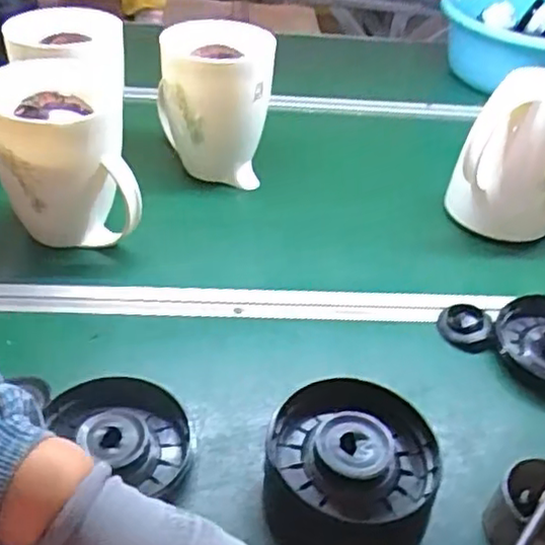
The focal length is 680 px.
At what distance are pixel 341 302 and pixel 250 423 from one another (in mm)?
190

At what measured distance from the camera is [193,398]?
640mm

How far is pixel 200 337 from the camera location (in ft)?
2.299

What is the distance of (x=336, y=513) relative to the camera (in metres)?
0.515

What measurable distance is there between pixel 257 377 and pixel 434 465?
0.197 meters

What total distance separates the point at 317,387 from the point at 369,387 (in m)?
0.044

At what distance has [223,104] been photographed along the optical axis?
0.825 metres

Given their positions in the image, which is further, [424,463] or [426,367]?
[426,367]

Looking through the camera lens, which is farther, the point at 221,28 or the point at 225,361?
the point at 221,28

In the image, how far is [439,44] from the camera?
126.7 cm

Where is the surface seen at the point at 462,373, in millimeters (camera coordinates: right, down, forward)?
(198, 105, 708)

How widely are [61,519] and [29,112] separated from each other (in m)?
0.463

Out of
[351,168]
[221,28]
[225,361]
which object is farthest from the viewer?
[351,168]

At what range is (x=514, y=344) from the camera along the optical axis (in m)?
0.742

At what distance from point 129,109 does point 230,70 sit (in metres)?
0.197

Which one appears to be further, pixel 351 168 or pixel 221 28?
pixel 351 168

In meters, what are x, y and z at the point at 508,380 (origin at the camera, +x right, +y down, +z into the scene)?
(0.244, 0.112, 0.705)

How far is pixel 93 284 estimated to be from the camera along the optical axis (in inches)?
28.60

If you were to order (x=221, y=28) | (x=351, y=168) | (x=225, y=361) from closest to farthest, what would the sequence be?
(x=225, y=361) < (x=221, y=28) < (x=351, y=168)

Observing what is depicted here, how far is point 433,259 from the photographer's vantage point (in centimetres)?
84.8

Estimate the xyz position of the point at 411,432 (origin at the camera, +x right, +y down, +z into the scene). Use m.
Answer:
(0.117, 0.134, 0.570)

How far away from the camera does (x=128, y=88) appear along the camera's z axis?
0.970 m

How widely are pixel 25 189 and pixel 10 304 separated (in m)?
0.124
